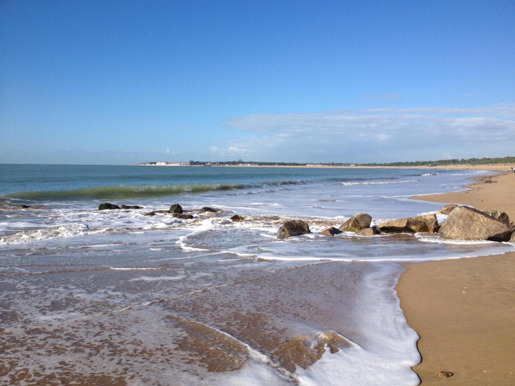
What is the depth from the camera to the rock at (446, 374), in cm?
304.7
